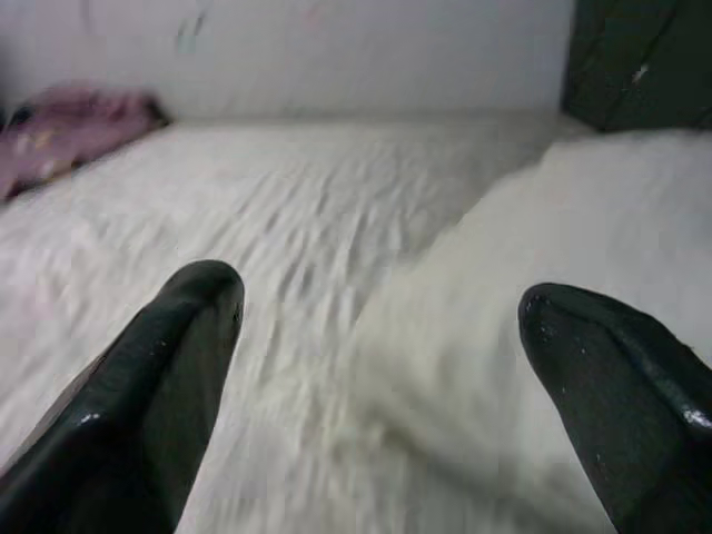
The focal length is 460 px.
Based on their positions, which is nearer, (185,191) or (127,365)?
(127,365)

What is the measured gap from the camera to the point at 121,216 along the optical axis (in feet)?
2.559

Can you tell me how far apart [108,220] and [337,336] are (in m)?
0.524

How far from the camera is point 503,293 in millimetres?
277

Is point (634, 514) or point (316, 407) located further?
point (316, 407)

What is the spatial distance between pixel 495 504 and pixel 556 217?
0.201 m

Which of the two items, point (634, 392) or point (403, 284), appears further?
point (403, 284)

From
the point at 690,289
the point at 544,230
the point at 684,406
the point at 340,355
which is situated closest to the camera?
the point at 684,406

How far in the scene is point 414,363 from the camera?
0.921 feet

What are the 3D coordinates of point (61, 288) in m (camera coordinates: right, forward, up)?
(-0.372, 0.567, -0.027)

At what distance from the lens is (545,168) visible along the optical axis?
0.445 metres

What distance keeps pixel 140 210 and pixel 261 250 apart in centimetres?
30.6

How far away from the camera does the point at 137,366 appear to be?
6.2 cm

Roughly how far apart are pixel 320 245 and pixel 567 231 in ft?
1.289

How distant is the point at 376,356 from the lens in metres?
0.309

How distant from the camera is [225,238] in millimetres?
675

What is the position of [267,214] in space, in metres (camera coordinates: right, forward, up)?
(-0.151, 0.753, 0.087)

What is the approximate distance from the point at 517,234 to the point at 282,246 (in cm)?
39.0

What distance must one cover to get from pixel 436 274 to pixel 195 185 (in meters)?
0.711

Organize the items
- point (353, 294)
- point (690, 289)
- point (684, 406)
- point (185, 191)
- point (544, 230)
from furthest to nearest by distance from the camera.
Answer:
point (185, 191) > point (353, 294) > point (544, 230) > point (690, 289) > point (684, 406)

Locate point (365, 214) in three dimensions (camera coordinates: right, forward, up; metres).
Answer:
(0.011, 0.741, 0.086)

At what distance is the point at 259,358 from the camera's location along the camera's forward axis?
430 mm

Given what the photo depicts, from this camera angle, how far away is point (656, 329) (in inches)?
2.80
